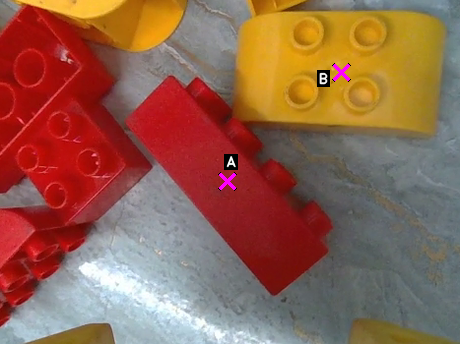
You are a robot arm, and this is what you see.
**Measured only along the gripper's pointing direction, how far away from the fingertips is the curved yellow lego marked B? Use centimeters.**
4.1 centimeters along the approach axis.

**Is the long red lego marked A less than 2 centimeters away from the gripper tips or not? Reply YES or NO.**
NO

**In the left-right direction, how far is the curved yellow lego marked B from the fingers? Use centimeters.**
Best guess: 3.0 centimeters right.

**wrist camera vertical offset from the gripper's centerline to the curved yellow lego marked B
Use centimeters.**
Just 5.7 centimeters up.

